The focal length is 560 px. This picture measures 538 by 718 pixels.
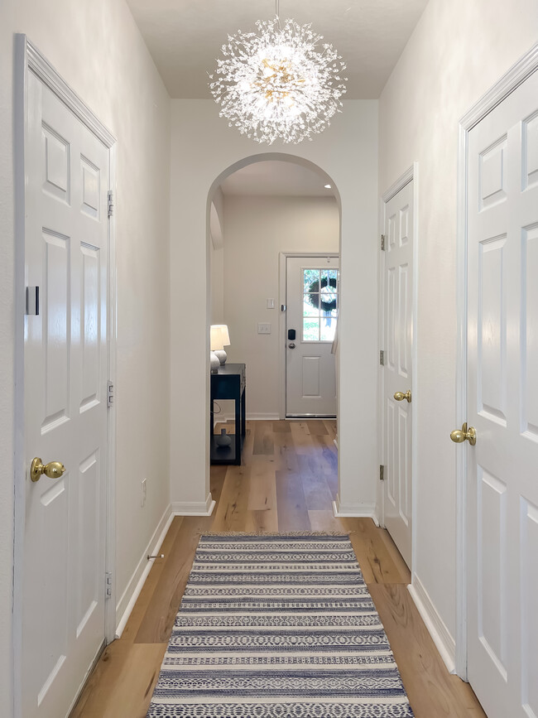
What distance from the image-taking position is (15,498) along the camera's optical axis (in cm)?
139

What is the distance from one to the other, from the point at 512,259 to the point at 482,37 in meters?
0.78

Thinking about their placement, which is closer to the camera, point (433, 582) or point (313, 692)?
point (313, 692)

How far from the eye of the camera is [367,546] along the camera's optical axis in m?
3.19

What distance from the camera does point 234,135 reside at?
3584 mm

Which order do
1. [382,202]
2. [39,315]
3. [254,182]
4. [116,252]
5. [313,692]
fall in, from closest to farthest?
[39,315], [313,692], [116,252], [382,202], [254,182]

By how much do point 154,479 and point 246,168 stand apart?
3.67 meters

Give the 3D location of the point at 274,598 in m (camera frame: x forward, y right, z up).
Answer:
(2.58, 0.02, -1.11)

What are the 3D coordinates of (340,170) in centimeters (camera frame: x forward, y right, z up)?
(358, 46, 121)

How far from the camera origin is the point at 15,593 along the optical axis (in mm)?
1370

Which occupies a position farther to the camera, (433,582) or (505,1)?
(433,582)

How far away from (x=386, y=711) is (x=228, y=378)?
10.8 ft

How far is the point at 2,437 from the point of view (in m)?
1.32

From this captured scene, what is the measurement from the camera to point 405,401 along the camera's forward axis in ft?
9.53

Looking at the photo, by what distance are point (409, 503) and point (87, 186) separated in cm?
207

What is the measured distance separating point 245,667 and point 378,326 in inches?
86.4

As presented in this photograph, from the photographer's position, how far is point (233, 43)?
9.21ft

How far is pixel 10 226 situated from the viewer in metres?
1.34

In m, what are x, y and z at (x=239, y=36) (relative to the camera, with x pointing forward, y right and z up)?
(2.78, -0.15, 1.61)

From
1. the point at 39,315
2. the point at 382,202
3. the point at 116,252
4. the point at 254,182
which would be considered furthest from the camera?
the point at 254,182

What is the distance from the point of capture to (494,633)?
1717 millimetres

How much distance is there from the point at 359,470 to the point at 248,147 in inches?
86.9
